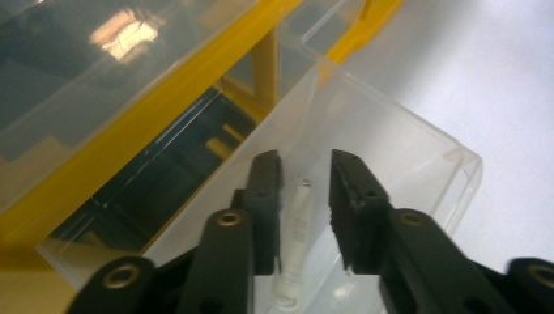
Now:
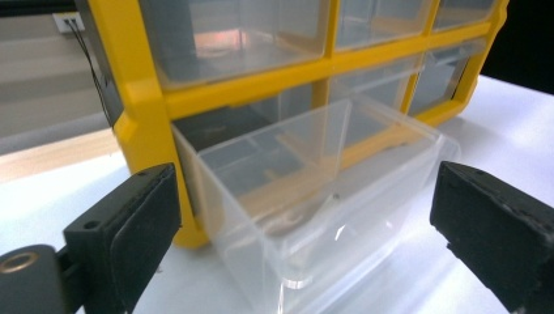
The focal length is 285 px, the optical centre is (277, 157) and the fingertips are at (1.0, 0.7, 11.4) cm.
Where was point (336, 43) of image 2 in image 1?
out of view
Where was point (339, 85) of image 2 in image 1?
[289, 36]
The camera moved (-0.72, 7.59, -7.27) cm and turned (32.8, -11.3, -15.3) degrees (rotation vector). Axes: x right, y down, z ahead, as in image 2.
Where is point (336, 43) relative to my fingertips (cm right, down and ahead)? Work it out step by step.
Same point in image 1: out of view, so can't triangulate
Depth ≈ 20.4 cm
Right of the camera = (x − centre x) × depth ÷ focal length = (336 − 277) × 20.4 ÷ 285 = 4.2 cm
Down from the camera = (y − centre y) × depth ÷ focal length = (43 − 157) × 20.4 ÷ 285 = -8.2 cm
Offset = (right, down, depth) − fingertips = (4.2, -8.2, 20.4) − (1.0, 0.7, 11.4) = (3.2, -8.9, 9.0) cm
If I closed now, would that point be between the fingertips? no
